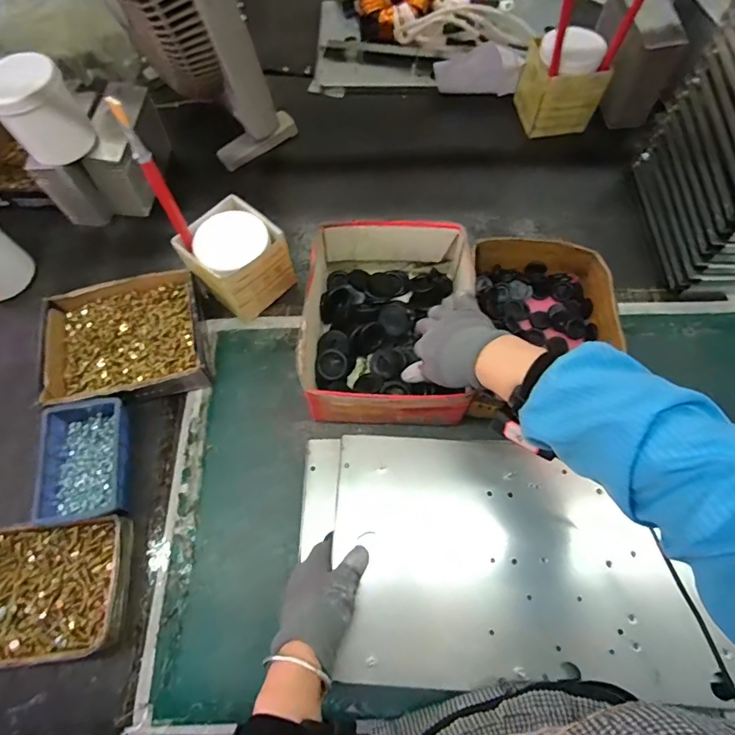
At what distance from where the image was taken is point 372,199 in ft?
2.54

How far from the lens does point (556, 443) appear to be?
388 mm

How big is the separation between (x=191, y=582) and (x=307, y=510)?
0.507 feet

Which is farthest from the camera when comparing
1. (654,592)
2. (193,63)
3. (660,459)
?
(193,63)

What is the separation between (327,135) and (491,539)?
2.350 ft

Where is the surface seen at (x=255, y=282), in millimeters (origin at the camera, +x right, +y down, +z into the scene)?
(-152, -116, 628)

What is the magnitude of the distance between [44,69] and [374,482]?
0.66m

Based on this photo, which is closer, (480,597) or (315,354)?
(480,597)

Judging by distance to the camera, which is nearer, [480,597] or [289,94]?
[480,597]

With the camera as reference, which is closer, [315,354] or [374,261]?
[315,354]

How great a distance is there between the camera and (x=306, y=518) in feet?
1.81

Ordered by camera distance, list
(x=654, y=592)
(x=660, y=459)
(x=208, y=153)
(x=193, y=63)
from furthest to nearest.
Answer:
(x=208, y=153) > (x=193, y=63) > (x=654, y=592) > (x=660, y=459)

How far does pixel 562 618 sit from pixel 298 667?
28.7 centimetres

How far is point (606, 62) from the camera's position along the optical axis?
28.40 inches

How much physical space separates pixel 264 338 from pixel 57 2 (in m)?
0.64

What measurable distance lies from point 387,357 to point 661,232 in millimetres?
465

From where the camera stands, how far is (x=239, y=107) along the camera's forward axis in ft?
2.39

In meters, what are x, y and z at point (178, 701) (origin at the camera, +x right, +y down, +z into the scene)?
(-0.198, 0.351, 0.487)

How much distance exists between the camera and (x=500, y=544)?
1.760 ft

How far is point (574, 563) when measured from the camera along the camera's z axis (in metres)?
0.52

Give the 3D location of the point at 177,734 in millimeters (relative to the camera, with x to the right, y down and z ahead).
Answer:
(-197, 380, 479)

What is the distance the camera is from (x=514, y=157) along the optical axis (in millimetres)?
824

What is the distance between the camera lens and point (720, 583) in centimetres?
28.4
